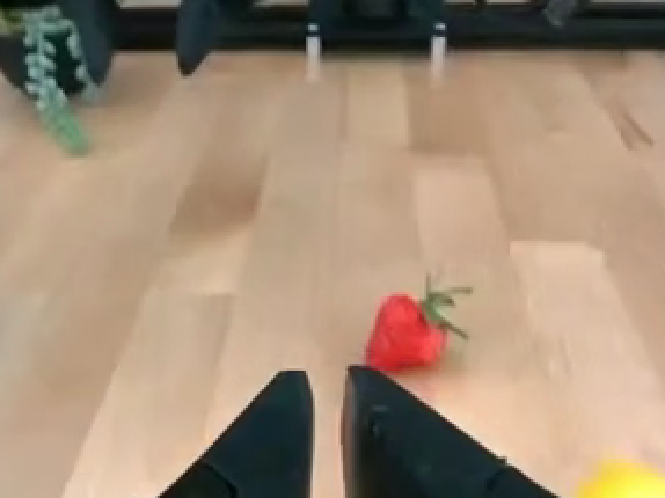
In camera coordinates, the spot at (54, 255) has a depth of 0.399 metres.
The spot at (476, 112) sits 0.558 metres from the camera.
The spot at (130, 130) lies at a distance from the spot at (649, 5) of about 0.472 metres.
